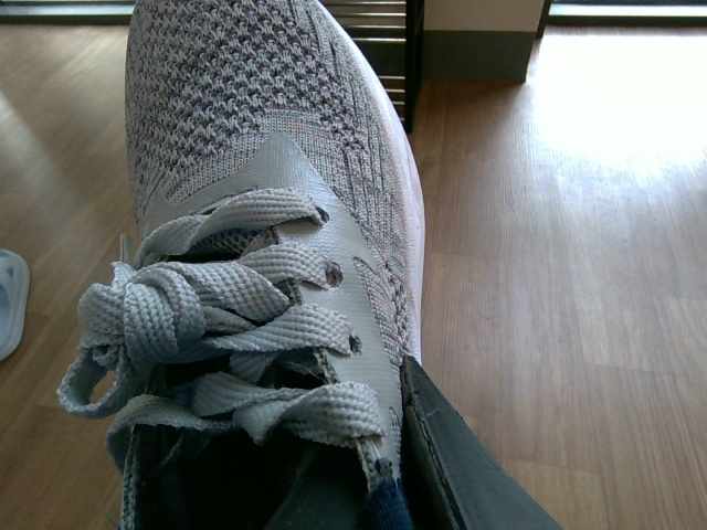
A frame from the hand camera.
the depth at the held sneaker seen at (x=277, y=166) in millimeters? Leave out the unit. 100
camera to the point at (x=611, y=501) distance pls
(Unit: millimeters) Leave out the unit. 480
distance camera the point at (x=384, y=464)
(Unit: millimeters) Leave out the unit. 64
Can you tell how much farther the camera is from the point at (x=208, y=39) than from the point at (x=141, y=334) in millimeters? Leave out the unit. 49
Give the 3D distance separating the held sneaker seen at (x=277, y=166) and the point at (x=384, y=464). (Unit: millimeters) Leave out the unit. 67
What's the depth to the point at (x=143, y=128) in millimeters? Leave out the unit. 129
